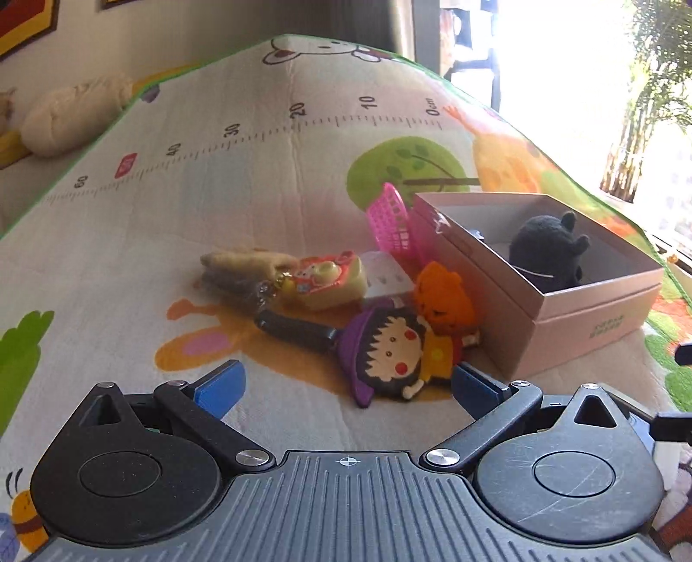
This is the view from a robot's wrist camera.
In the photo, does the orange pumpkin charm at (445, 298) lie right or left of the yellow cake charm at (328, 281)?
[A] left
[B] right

B

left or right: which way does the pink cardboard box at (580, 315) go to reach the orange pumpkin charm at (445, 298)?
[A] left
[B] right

A

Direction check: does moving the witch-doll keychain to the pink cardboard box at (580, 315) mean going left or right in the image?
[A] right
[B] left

A

